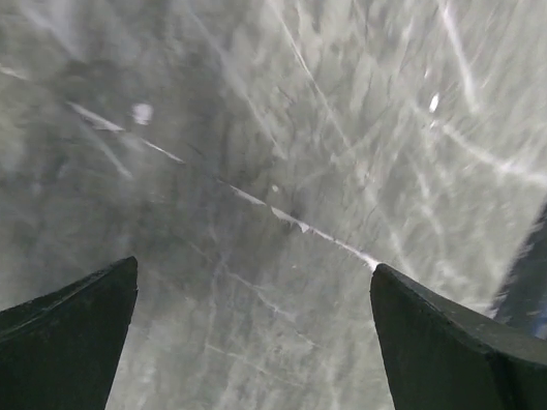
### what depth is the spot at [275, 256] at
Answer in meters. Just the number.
0.181

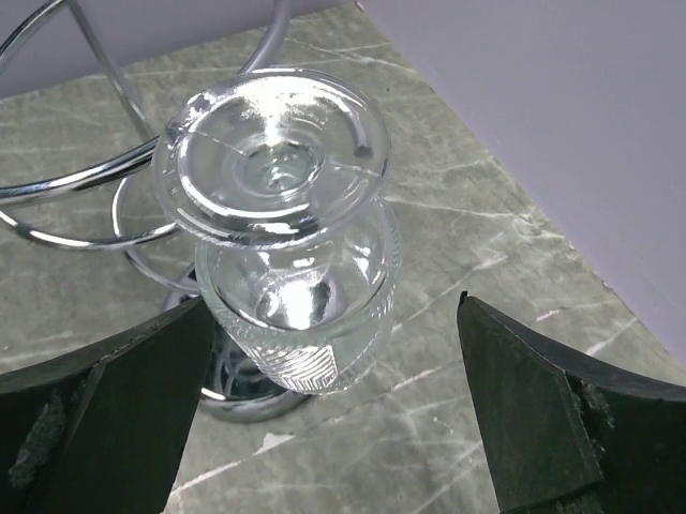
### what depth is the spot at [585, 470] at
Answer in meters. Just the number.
0.069

